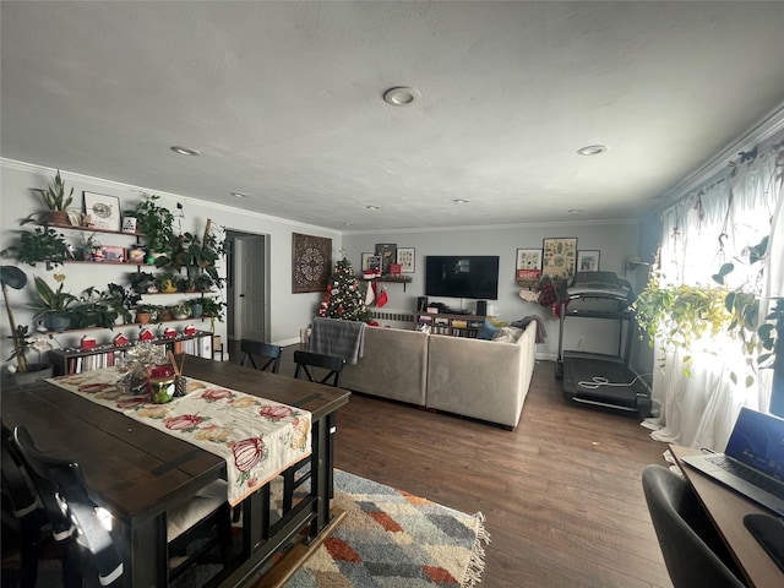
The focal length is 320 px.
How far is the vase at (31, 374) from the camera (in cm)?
277.0
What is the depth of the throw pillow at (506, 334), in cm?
375.0
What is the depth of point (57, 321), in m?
3.045
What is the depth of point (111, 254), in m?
3.576
